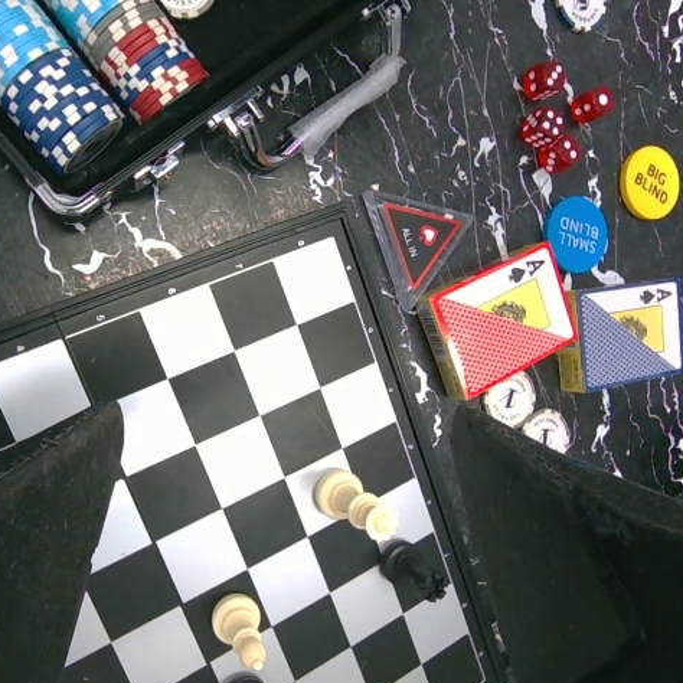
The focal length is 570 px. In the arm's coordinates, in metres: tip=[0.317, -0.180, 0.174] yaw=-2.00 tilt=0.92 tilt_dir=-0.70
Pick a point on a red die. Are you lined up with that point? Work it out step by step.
Red die: pixel (542, 79)
Spot straight below the gripper: (196, 387)
Error right in the picture ≈ 0.209 m
Error up in the picture ≈ 0.187 m
Picture right, in the arm's axes = (cos(yaw), sin(yaw)) = (cos(-2.00), sin(-2.00)) = (-0.416, -0.909)
Picture up, in the arm's axes = (-sin(yaw), cos(yaw)) = (0.909, -0.416)
Move = error right × picture right + error up × picture up = 0.209 × (-0.416, -0.909) + 0.187 × (0.909, -0.416) = (0.083, -0.268) m
New position = tip + move = (0.317, -0.180) + (0.083, -0.268) = (0.400, -0.448) m
Length of the move = √(0.083² + (-0.268)²) = 0.281 m
Lined up (within 0.02 m)? 0.281 ≥ 0.02, so no
